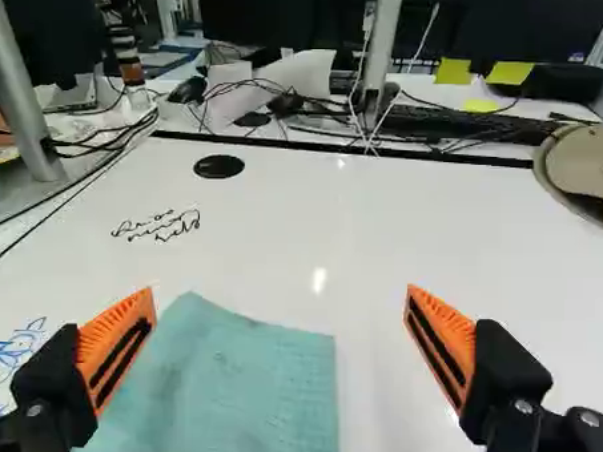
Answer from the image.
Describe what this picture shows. A gripper with two orange ridged fingers is above a white table with a pale green cloth on it, and there are cables, sticky notes and other clutter towards the back.
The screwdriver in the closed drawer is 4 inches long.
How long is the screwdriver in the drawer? 4 inches
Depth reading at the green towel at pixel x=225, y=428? 21.6 cm
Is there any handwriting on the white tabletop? Yes, there is black handwriting on the tabletop.
